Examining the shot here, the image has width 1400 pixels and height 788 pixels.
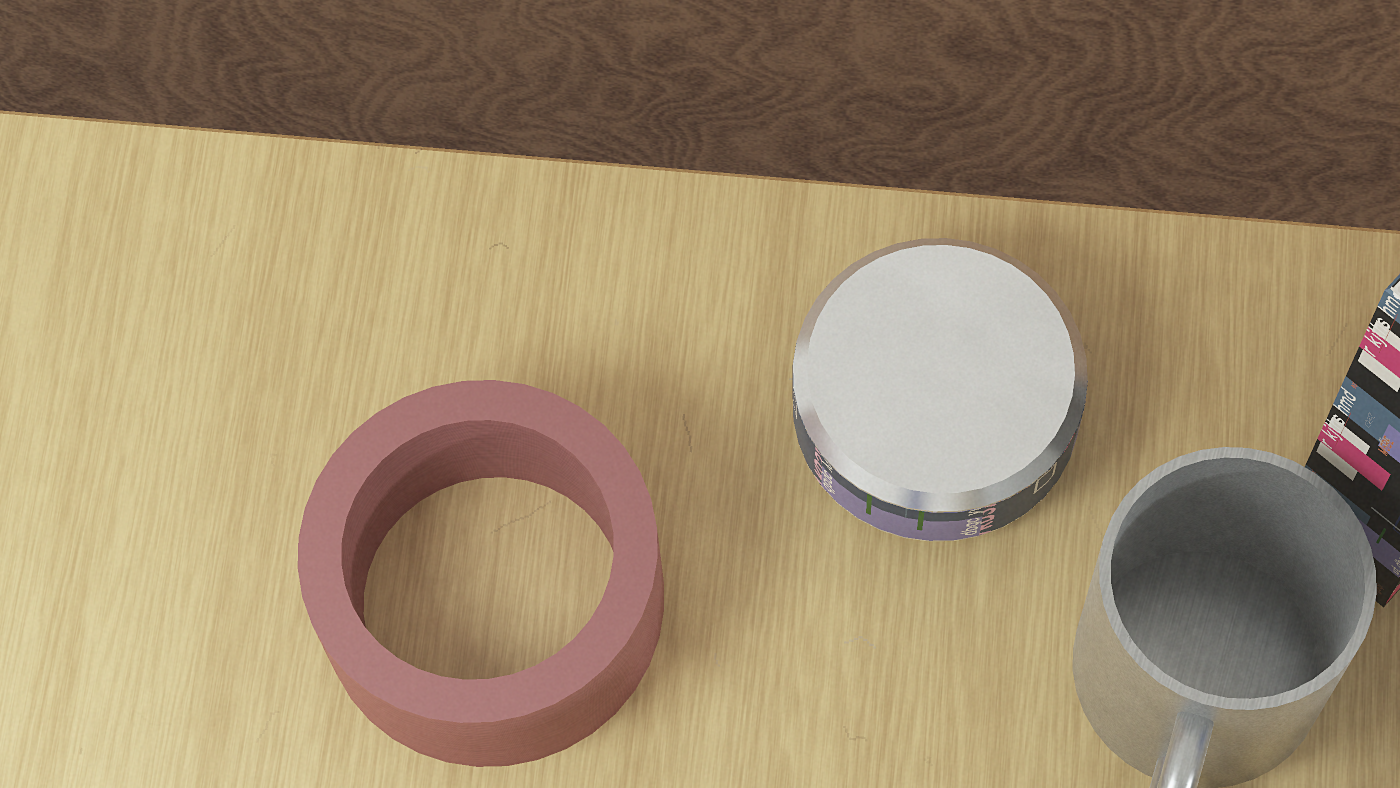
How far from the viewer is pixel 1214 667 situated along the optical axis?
0.885 meters

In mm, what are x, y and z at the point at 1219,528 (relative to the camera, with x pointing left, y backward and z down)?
(-148, -877, 38)

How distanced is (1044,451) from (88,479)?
0.283 m

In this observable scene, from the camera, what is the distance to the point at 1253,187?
138.2 cm

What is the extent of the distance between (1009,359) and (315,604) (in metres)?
0.210

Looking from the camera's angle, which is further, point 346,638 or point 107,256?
point 107,256

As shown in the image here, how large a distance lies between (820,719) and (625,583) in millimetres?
77

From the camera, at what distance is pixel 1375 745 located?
879mm

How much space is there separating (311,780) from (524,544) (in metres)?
0.092

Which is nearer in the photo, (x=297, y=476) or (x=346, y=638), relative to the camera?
(x=346, y=638)

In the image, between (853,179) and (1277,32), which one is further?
(853,179)

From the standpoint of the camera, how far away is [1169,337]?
3.040 ft

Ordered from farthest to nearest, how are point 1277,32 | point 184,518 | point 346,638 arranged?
point 1277,32 > point 184,518 > point 346,638

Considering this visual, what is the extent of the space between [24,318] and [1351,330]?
0.401m

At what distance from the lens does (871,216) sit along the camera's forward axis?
3.096 feet

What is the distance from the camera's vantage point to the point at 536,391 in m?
0.874

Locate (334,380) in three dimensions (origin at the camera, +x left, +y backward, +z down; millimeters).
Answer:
(110, -929, -4)

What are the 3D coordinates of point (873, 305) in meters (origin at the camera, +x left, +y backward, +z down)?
(-0.050, -0.895, -0.026)

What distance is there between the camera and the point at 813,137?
54.43 inches

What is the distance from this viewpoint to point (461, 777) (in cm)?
88.4

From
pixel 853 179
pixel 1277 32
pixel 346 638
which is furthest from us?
pixel 853 179

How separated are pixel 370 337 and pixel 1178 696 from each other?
27.7cm

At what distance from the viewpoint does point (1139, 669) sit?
2.643ft
